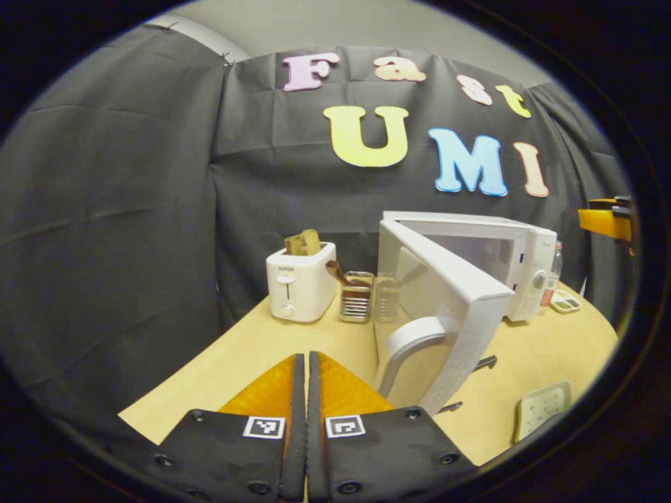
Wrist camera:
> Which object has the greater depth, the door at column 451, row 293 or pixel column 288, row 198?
pixel column 288, row 198
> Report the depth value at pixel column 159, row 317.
51.6 cm
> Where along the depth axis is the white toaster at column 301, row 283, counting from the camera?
47.1 cm
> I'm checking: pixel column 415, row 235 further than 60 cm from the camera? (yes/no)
no
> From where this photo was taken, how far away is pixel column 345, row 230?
87.0 cm
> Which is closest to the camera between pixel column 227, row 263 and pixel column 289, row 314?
pixel column 289, row 314
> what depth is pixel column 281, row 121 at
77.8 cm
